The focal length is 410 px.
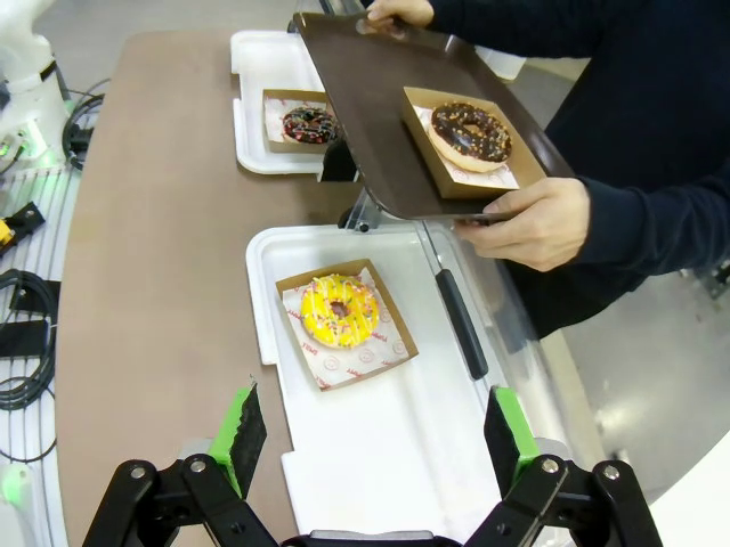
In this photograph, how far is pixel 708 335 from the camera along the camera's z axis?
2.268 metres

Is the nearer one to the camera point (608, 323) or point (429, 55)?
point (429, 55)

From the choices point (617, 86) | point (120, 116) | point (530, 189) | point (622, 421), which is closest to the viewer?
point (530, 189)

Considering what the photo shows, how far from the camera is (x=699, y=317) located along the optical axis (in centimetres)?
232.2

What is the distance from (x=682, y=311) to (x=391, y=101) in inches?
113.18

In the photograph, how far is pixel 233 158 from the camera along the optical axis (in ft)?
1.972

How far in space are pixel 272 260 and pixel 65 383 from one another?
30.0 cm

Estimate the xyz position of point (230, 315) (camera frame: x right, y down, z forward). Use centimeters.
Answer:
(-16.1, 3.8, 47.7)

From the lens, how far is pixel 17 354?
18.55 inches

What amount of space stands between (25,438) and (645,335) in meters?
2.685

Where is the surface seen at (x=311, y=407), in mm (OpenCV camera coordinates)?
(-59, 137, 439)

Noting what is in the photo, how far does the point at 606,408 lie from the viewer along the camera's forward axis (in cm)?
169.7

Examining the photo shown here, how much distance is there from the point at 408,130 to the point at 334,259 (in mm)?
196

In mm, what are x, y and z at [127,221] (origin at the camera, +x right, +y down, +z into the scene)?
(-326, -84, 497)

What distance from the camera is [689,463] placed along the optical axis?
1.656 meters

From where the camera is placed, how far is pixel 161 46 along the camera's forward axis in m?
0.722

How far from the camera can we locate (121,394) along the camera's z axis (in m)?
0.390

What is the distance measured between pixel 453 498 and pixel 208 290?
0.386 metres

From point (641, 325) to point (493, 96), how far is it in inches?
86.35

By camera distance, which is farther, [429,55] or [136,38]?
[136,38]

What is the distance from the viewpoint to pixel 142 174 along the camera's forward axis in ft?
1.780

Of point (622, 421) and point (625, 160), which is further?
point (622, 421)

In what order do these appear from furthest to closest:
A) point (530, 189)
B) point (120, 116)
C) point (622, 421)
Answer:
point (622, 421), point (120, 116), point (530, 189)
